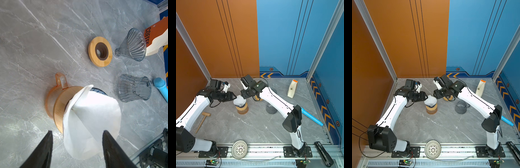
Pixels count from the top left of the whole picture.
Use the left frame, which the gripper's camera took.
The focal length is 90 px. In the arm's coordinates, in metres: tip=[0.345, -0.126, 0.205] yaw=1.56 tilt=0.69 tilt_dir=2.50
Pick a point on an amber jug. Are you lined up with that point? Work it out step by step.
Amber jug: pixel (50, 102)
Spot straight below the gripper: (66, 126)
Error right in the picture: about 0.009 m (measured parallel to the ground, though from here the point appears left of the landing spot)
Error up in the picture: about 0.012 m
Picture right, in the arm's axes = (cos(yaw), sin(yaw)) = (cos(1.56), sin(1.56)) = (0.011, 1.000)
Picture up, in the arm's axes = (-sin(yaw), cos(yaw)) = (-1.000, 0.011)
Move = error right * picture right + error up * picture up = 0.009 * (0.011, 1.000) + 0.012 * (-1.000, 0.011) = (-0.012, 0.009) m
Target = tip + move = (0.345, -0.126) + (-0.012, 0.009) = (0.333, -0.117) m
Distance to move = sqrt((-0.012)^2 + 0.009^2) = 0.015 m
Lined up (within 0.02 m)? 0.015 < 0.02, so yes
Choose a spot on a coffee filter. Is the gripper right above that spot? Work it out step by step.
Coffee filter: pixel (92, 116)
Spot straight below the gripper: (66, 126)
Error right in the picture: about 0.066 m
Error up in the picture: about -0.004 m
Picture right, in the arm's axes = (cos(yaw), sin(yaw)) = (cos(1.56), sin(1.56)) = (0.011, 1.000)
Picture up, in the arm's axes = (-sin(yaw), cos(yaw)) = (-1.000, 0.011)
Move = error right * picture right + error up * picture up = 0.066 * (0.011, 1.000) + (-0.004) * (-1.000, 0.011) = (0.005, 0.066) m
Target = tip + move = (0.345, -0.126) + (0.005, 0.066) = (0.350, -0.060) m
Distance to move = sqrt(0.005^2 + 0.066^2) = 0.066 m
Lined up (within 0.02 m)? 0.066 >= 0.02, so no
